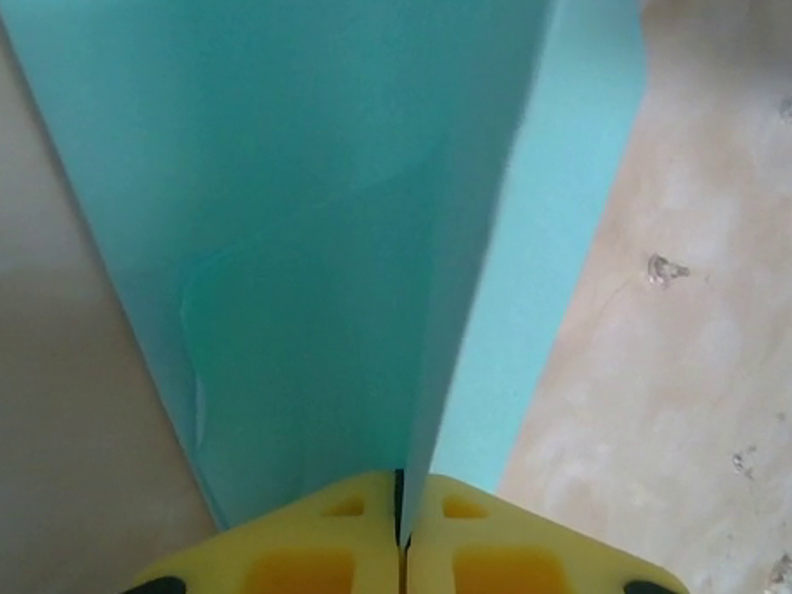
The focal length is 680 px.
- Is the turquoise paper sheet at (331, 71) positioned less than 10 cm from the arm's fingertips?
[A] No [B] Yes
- [B]
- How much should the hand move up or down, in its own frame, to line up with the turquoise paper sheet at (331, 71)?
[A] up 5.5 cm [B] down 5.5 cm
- [A]
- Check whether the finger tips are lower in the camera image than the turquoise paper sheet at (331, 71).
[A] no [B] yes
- [B]
